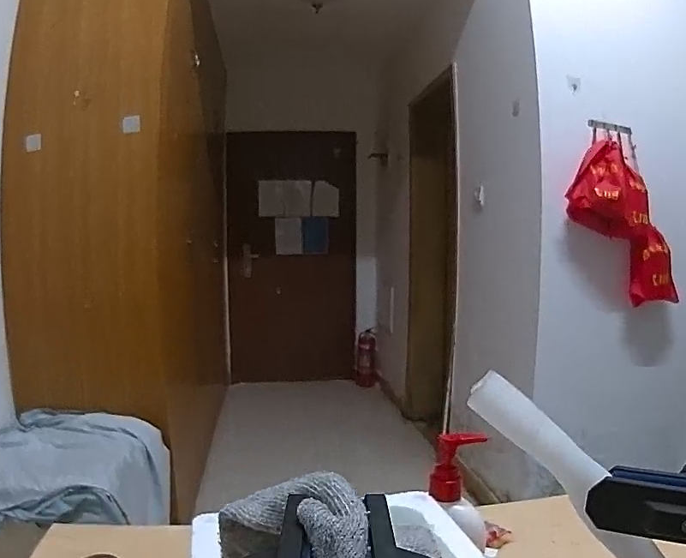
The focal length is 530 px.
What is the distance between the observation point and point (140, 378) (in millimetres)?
1665

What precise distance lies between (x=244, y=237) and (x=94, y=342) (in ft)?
8.584

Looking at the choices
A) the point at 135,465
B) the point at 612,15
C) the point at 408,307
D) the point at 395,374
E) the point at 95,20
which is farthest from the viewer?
the point at 395,374

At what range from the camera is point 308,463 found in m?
2.613

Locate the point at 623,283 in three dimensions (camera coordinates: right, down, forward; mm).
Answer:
(1041, -21, 1774)

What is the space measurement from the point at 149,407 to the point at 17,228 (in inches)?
31.05

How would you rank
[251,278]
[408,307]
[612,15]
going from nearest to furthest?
1. [612,15]
2. [408,307]
3. [251,278]

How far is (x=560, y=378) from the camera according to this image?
5.767 feet

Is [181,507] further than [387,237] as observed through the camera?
No

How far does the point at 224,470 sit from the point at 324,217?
7.647 feet

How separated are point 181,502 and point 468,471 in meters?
1.289

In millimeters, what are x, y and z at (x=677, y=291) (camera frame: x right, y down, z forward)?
(1333, -5, 1816)

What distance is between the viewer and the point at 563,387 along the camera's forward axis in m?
1.760

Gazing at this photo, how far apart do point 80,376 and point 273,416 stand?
1.935m

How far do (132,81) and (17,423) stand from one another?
4.050 ft

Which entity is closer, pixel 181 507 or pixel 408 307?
pixel 181 507

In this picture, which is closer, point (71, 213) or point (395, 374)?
point (71, 213)

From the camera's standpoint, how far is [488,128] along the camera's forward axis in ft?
7.000

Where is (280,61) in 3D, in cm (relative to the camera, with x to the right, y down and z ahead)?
(-47.7, -174.3, 392.7)

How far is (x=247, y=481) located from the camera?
2.391 metres

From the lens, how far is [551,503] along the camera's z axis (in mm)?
657

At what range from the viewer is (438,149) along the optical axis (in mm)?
2836

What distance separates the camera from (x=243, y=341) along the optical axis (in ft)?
13.873
